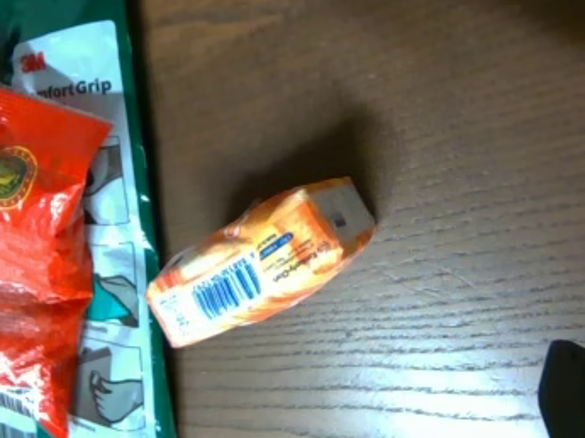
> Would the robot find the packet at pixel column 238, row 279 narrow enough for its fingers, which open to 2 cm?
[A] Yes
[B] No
[B]
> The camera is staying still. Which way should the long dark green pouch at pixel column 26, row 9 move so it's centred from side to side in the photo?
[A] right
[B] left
[A]
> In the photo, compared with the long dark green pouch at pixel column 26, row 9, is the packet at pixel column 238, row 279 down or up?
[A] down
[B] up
[A]
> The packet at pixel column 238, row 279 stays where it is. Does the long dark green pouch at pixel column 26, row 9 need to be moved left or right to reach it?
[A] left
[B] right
[B]
